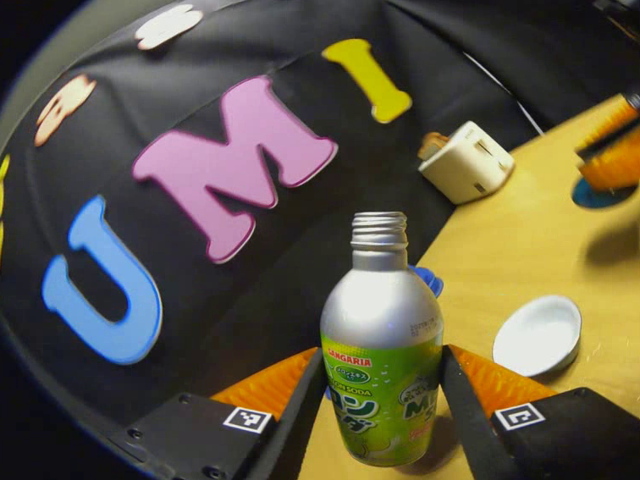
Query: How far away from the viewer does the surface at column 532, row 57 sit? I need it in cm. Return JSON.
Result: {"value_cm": 36.4}
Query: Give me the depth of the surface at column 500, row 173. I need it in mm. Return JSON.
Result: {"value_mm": 496}
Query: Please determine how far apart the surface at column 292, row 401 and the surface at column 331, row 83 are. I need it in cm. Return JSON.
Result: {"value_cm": 69.5}
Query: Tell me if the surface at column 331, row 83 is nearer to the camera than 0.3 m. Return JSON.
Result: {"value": false}
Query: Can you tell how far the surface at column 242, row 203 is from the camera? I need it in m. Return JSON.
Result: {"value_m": 0.497}
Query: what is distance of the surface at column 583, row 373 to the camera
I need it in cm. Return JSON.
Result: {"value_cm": 9.9}
